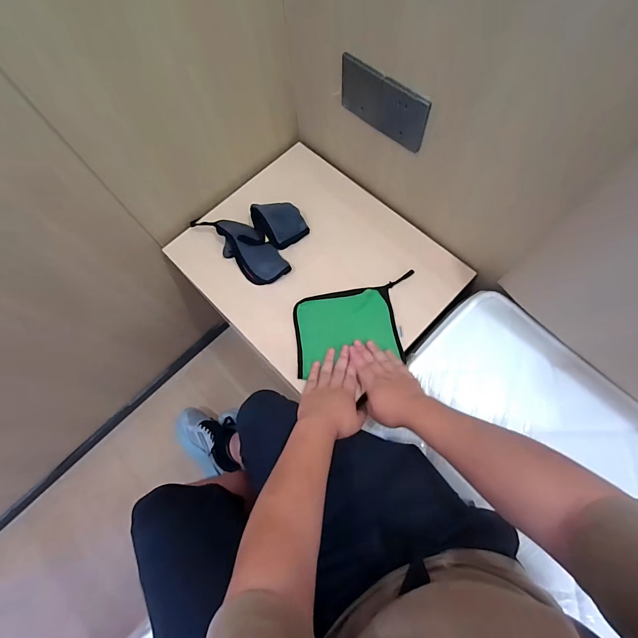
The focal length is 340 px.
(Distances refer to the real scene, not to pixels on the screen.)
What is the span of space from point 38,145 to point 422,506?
0.705m

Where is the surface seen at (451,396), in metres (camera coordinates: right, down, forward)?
(0.226, 0.132, 0.575)

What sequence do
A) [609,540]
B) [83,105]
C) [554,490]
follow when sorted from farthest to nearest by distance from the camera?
1. [83,105]
2. [554,490]
3. [609,540]

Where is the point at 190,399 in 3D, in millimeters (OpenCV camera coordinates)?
(-431, 269, 1137)

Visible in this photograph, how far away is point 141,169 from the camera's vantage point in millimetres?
575

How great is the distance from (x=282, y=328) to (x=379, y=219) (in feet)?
1.010

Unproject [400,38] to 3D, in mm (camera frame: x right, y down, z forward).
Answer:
(107, -369, 445)

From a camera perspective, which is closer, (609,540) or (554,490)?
(609,540)

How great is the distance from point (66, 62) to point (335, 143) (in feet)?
1.509

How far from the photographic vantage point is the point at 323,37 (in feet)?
1.742

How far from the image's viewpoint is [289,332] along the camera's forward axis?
622 mm

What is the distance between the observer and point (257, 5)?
0.512m

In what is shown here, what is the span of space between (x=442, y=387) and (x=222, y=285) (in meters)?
0.450

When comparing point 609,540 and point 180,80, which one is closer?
point 609,540

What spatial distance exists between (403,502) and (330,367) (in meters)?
0.231

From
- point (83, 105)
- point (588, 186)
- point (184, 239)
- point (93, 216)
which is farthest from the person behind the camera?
point (184, 239)

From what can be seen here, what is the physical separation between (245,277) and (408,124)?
15.23 inches

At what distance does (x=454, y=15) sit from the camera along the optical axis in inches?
15.19

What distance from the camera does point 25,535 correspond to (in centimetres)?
95.2

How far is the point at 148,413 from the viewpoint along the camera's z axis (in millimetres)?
1102

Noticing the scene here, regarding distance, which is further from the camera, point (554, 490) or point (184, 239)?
point (184, 239)

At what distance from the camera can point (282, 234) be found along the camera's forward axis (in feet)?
2.191

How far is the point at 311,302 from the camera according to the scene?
640 mm
